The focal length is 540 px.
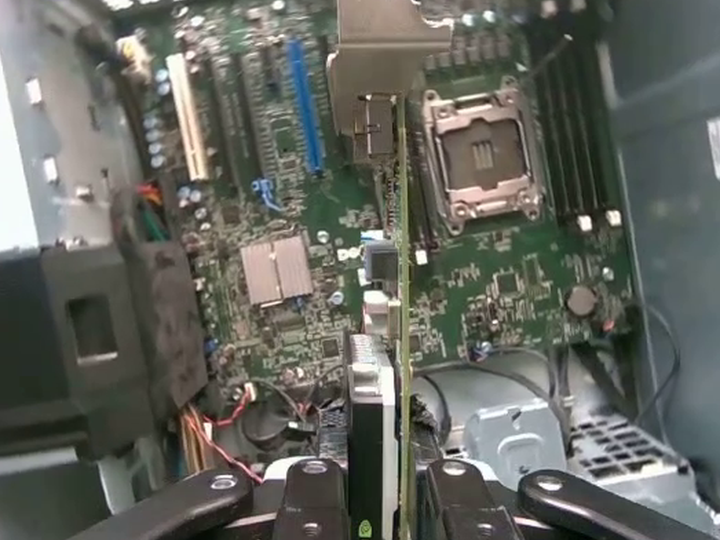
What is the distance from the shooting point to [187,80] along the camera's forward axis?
1.202ft

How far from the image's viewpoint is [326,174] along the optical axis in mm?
382

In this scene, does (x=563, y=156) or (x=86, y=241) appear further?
(x=563, y=156)

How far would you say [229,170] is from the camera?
379 millimetres

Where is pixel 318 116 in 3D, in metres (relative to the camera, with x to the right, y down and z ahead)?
(-0.029, -0.108, 0.379)

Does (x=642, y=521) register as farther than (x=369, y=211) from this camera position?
No

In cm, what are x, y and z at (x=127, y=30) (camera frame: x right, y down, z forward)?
(-16.4, -16.8, 37.2)

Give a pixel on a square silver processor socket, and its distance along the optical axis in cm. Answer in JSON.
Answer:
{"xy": [481, 159], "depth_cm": 38.0}

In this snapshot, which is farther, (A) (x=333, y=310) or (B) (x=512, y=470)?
(A) (x=333, y=310)

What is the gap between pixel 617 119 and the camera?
1.225 feet

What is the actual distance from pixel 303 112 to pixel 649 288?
0.27 m

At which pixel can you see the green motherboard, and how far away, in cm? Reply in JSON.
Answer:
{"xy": [515, 283], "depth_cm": 39.0}

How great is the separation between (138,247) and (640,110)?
12.44 inches

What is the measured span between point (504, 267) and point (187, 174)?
23.4 cm

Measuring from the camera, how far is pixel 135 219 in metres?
0.32

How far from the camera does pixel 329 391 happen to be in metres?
0.39

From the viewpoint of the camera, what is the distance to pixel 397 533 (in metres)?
0.13

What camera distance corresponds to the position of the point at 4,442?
25.1 centimetres

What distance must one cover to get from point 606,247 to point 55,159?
0.35 metres
